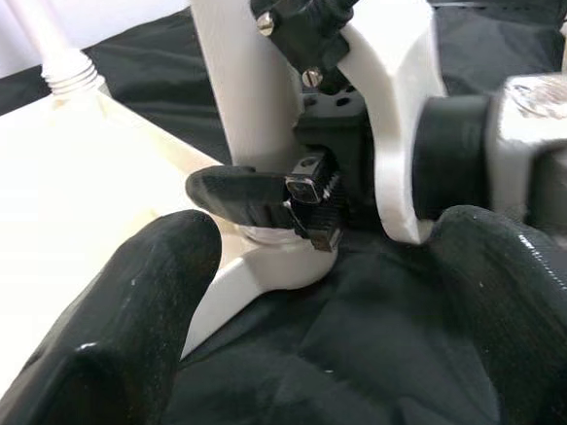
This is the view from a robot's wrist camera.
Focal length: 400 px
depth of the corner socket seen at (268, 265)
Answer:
19 cm
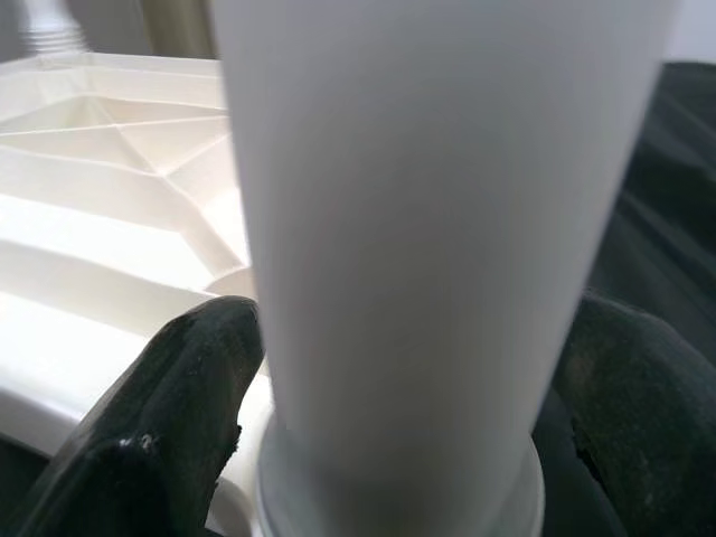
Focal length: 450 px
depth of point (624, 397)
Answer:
7 cm
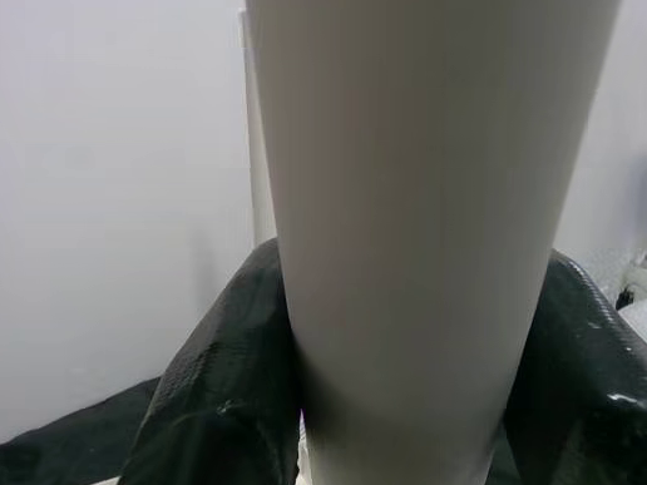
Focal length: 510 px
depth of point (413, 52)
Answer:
5 cm
